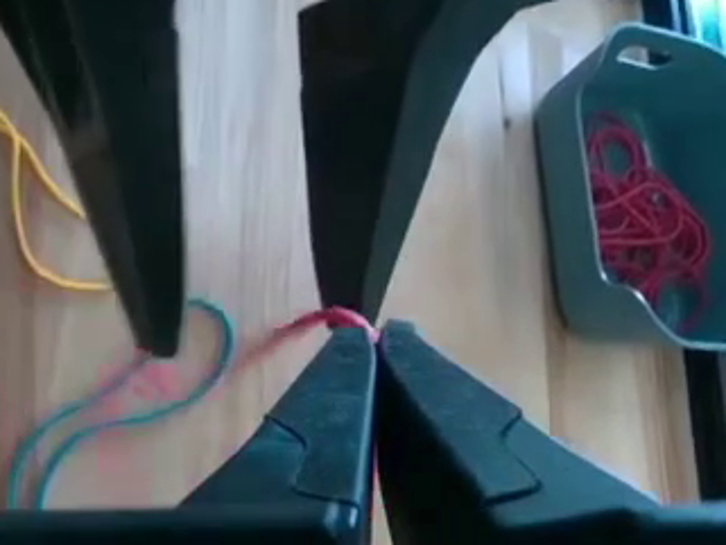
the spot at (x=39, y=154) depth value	0.262 m.
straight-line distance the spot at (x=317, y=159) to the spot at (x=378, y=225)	0.025 m.
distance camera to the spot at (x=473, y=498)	0.062 m.
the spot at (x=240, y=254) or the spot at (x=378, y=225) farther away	The spot at (x=240, y=254).
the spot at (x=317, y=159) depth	0.152 m.
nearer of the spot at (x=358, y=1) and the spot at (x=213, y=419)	The spot at (x=358, y=1).
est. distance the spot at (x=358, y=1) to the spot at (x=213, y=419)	0.178 m.
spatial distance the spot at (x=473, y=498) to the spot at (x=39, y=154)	0.246 m.
